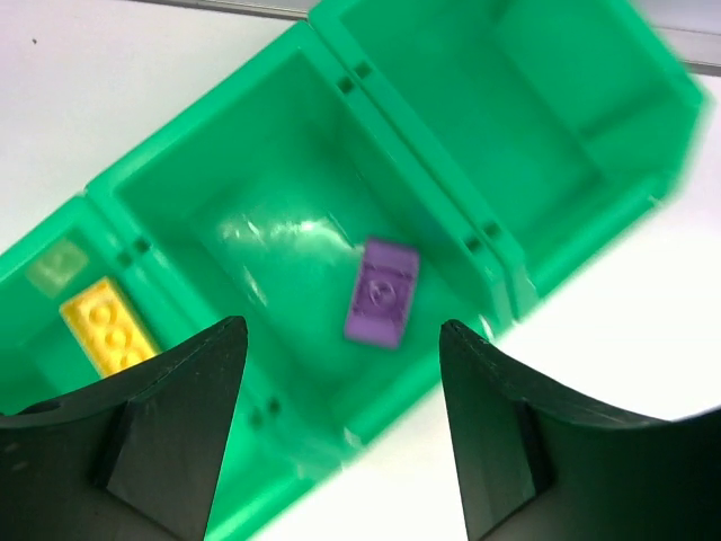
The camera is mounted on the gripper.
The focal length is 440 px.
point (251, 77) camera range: 18.5 cm.
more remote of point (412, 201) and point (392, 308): Point (392, 308).
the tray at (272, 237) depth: 26.2 cm.
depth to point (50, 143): 26.0 cm.
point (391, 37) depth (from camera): 23.8 cm.
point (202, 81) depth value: 26.3 cm.
